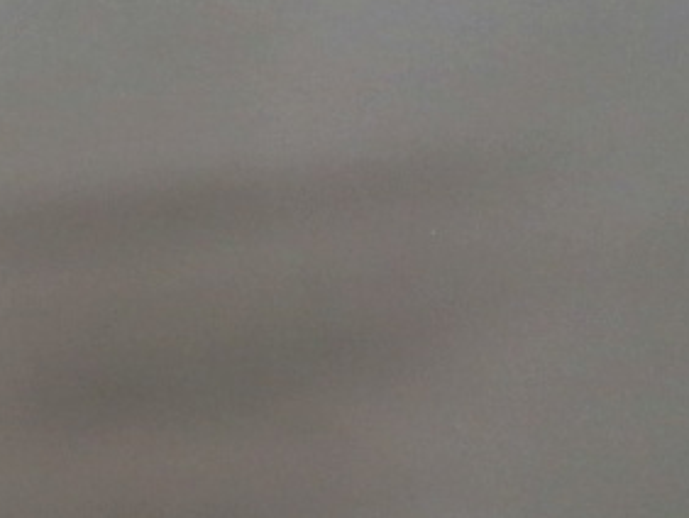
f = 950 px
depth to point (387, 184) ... 52.0 cm
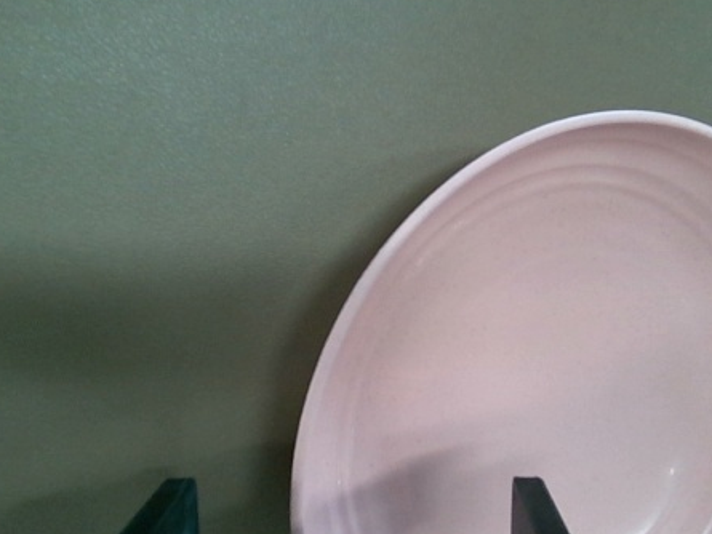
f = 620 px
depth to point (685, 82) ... 20.1 cm
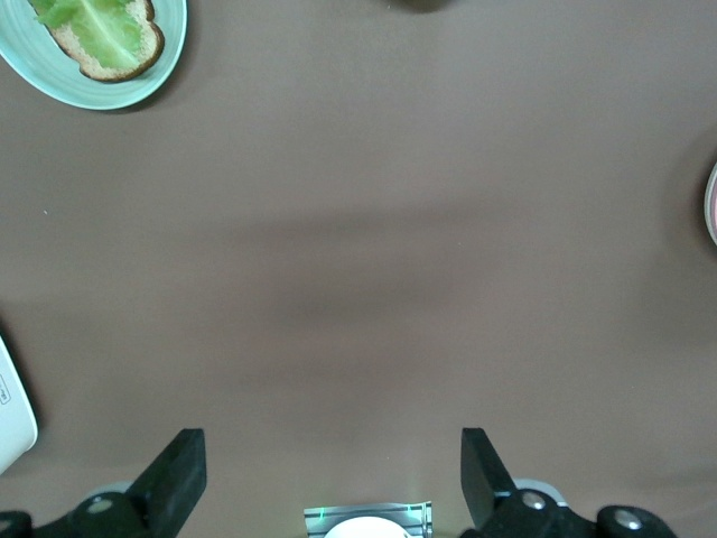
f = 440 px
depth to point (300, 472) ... 63.4 cm
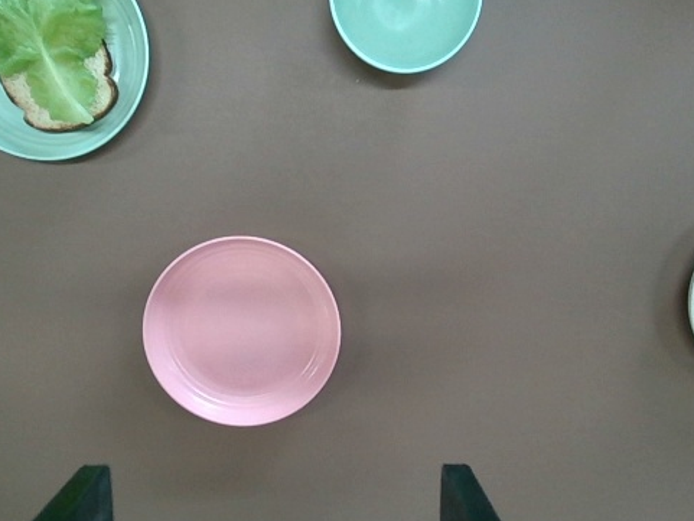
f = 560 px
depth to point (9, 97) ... 50.7 cm
